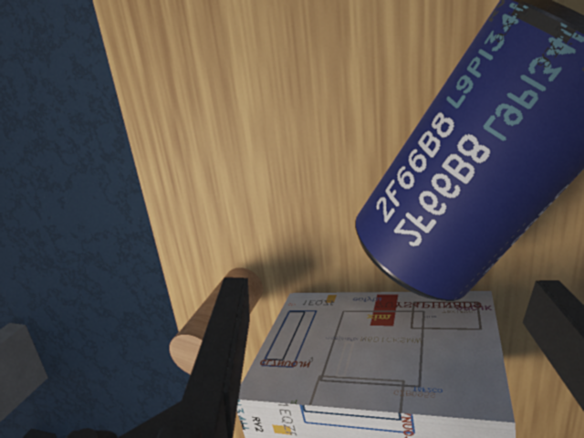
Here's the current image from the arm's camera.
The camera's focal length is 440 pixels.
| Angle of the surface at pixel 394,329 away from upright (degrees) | 0 deg |
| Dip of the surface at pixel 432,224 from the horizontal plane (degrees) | 14 deg |
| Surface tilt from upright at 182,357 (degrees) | 90 deg |
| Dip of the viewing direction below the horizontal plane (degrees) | 60 deg |
